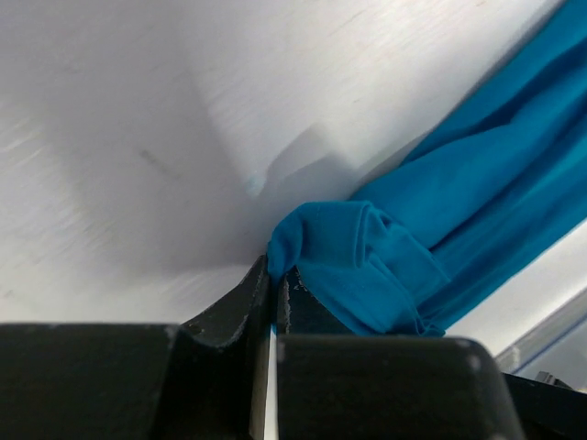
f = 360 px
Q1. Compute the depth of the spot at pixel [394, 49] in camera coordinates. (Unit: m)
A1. 0.123 m.

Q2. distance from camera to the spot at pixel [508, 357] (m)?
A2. I'd say 0.391 m.

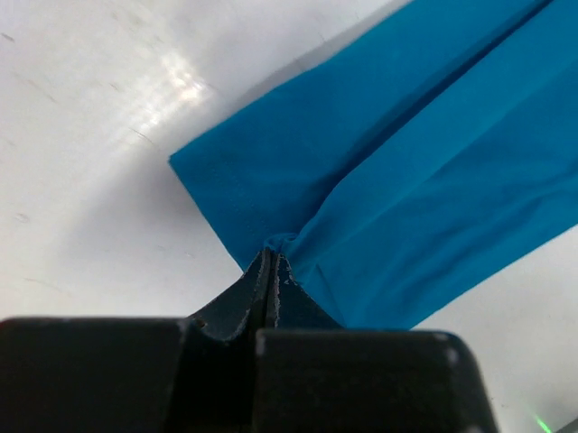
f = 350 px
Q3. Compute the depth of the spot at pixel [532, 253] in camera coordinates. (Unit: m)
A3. 0.230 m.

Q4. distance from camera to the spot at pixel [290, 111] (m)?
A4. I'd say 0.168 m.

